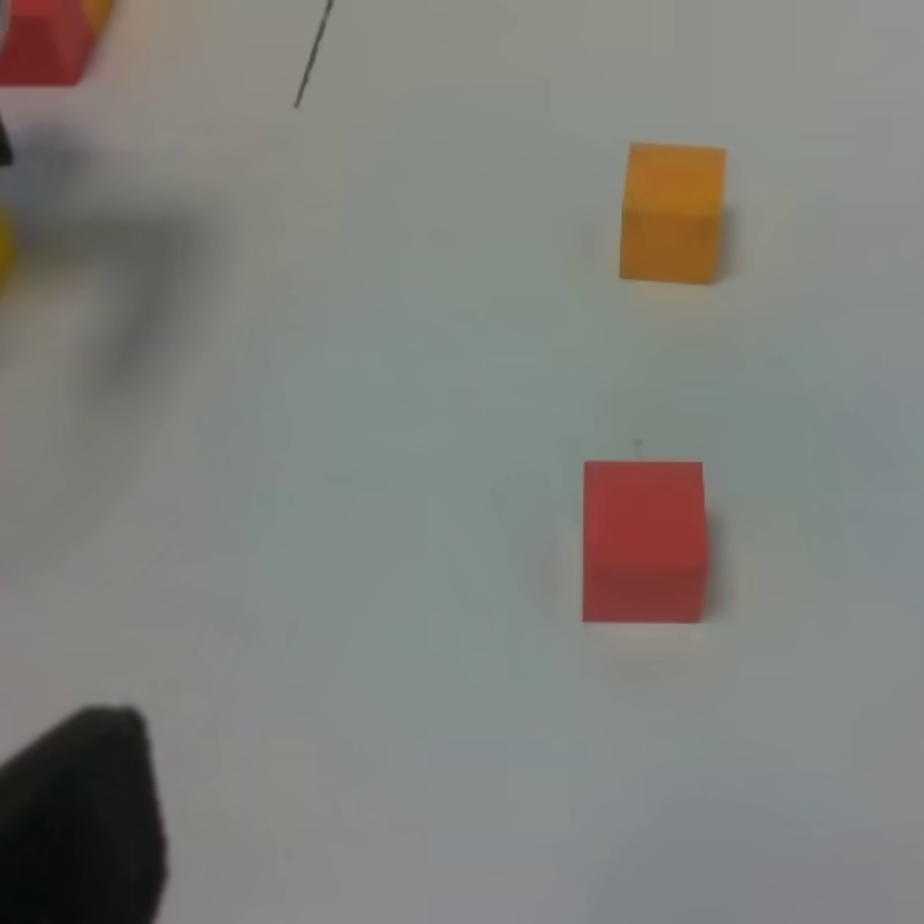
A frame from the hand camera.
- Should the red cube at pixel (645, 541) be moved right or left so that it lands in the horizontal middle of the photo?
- left
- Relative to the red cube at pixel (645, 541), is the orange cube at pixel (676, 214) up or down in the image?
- up
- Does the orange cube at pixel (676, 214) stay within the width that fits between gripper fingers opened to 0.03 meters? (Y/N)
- N
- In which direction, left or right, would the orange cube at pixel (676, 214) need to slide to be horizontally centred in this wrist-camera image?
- left
